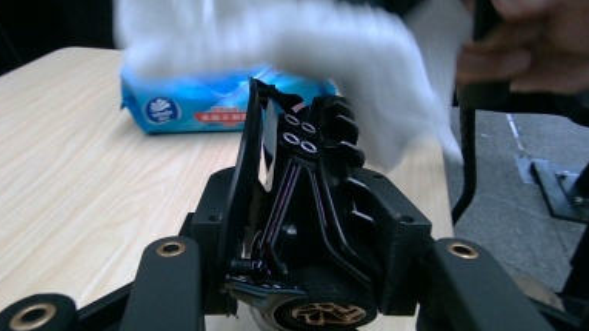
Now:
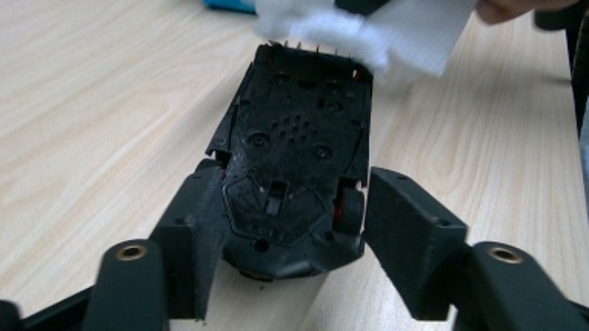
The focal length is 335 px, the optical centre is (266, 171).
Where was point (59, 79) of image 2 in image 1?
[25, 231]
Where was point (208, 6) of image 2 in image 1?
[147, 133]
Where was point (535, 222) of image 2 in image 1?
hidden
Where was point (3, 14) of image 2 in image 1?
out of view
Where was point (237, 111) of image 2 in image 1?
hidden
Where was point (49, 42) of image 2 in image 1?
[13, 195]
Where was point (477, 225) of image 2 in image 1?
hidden
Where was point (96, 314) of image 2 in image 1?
on the gripper
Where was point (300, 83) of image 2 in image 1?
hidden
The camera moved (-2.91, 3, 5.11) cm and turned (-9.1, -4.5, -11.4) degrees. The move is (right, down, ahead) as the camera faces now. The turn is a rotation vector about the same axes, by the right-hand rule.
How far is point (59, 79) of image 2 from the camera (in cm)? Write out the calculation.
Match in image 1: (25, 231)
Lens distortion: small
Corrected for the turn = (25, 231) rotated by (9.1, 4.5, 11.4) degrees = (62, 132)
Disparity in y = 132 − 79 = 53 px
Pixels from centre = 132 − 171 = -39 px
Depth = (focal length × move down − pixels from centre × move ahead) ÷ disparity = (335 × 3 − (-39) × 5.11) ÷ 53 = (1005 − (-199.29)) ÷ 53 = 1204.29 ÷ 53 = 22.7 cm
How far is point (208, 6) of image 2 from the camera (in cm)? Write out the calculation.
Match in image 1: (147, 133)
Lens distortion: small
Corrected for the turn = (147, 133) rotated by (9.1, 4.5, 11.4) degrees = (187, 59)
Disparity in y = 59 − 6 = 53 px
Pixels from centre = 59 − 171 = -112 px
Depth = (focal length × move down − pixels from centre × move ahead) ÷ disparity = (335 × 3 − (-112) × 5.11) ÷ 53 = (1005 − (-572.32)) ÷ 53 = 1577.32 ÷ 53 = 29.8 cm
